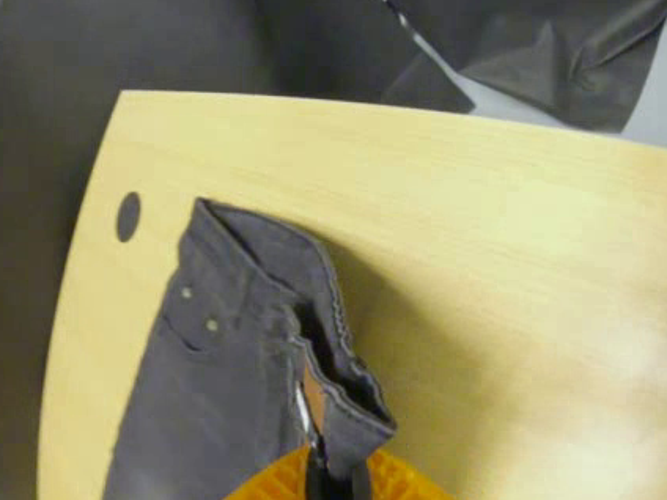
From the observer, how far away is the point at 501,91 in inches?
35.58

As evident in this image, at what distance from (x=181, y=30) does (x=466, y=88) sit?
660 millimetres

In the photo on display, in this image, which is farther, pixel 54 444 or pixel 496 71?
pixel 496 71

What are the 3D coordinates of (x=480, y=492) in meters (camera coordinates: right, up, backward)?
(0.069, -0.129, -0.204)

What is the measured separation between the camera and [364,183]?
11.12 inches

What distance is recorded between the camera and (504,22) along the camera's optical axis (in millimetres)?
789

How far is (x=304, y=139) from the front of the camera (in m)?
0.321

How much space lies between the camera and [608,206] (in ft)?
0.631

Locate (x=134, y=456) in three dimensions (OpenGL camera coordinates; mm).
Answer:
(-178, -211, -393)

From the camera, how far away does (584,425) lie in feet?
0.597

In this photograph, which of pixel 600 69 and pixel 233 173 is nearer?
pixel 233 173

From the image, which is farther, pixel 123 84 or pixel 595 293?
pixel 123 84

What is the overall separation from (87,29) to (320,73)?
38.7cm

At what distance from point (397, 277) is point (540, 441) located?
0.117 meters

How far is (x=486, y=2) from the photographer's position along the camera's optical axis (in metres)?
0.748

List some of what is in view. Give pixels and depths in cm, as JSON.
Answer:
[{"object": "dark denim jeans", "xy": [205, 371], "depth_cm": 34.2}]

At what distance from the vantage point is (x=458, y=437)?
0.218m

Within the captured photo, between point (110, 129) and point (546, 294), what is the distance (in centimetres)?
53.1
